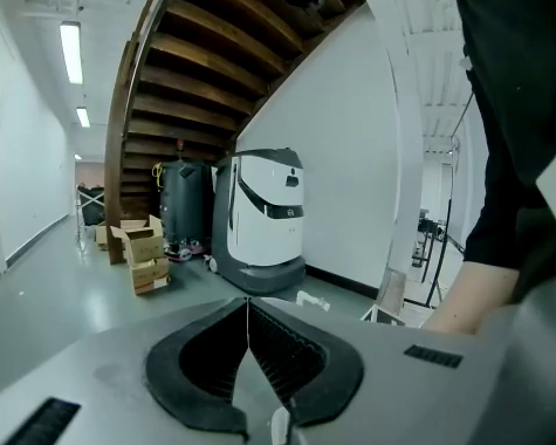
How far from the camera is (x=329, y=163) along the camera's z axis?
1460 mm

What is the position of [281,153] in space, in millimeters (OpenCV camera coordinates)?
(35, -494, 1224)

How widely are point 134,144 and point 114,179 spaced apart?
1.580 feet

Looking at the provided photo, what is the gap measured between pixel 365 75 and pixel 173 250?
7.928 ft

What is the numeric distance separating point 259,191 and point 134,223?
5.939 feet

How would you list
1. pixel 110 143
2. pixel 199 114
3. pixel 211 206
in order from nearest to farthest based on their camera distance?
pixel 110 143
pixel 199 114
pixel 211 206

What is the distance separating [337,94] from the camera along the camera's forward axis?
1.300m

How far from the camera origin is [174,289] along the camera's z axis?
115.2 cm

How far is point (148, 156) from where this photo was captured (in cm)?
164.7

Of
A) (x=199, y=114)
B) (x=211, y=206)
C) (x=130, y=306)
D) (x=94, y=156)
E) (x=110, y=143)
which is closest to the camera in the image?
(x=130, y=306)

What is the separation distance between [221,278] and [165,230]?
0.832m

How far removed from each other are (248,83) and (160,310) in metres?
2.013

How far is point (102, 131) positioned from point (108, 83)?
8.725 feet

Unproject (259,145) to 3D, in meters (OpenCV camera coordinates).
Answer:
(-0.193, -0.866, 1.867)

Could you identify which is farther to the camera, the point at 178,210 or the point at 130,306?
the point at 178,210

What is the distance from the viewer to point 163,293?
107.1 centimetres

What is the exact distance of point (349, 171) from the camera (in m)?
1.378

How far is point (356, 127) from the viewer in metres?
1.278

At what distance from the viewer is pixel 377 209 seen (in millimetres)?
1294

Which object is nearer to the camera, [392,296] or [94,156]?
[392,296]

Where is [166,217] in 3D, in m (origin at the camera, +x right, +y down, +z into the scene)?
(-1.157, -0.046, 1.607)

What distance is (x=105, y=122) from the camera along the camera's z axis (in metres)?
2.785
